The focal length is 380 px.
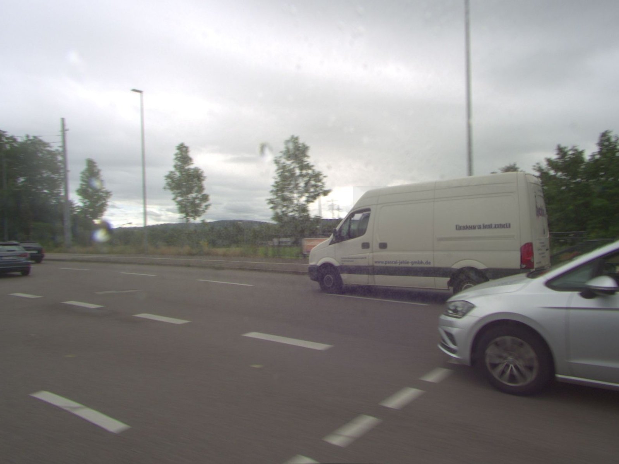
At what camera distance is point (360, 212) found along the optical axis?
9288 mm

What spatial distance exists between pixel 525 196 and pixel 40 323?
29.9 feet

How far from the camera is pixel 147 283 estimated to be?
507 inches

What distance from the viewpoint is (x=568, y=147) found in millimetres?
32903

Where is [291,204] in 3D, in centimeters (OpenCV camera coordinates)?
(-100, -151, 2208)

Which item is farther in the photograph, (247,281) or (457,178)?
(247,281)

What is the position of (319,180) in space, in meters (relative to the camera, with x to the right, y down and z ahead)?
(0.63, -2.93, 22.74)

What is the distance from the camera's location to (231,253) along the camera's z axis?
80.5 feet

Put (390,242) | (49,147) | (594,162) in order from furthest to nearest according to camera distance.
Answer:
(49,147) > (594,162) > (390,242)

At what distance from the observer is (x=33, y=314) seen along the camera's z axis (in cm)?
780

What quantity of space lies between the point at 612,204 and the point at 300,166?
28.9 meters

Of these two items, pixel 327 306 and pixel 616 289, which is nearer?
pixel 616 289

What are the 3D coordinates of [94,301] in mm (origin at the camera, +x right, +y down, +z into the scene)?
(-5056, 1590, 9250)

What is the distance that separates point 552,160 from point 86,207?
4292 centimetres

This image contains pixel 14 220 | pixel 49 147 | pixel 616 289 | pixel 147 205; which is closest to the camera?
pixel 616 289

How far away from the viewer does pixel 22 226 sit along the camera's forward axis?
146ft

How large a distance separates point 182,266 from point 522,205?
54.2 ft

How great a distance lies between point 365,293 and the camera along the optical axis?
32.1 ft

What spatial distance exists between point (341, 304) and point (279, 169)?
14.4m

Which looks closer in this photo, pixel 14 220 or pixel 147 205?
pixel 147 205

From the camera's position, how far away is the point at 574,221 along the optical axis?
3302cm

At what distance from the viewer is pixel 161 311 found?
794 centimetres

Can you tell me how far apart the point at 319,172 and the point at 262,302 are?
13.8 m
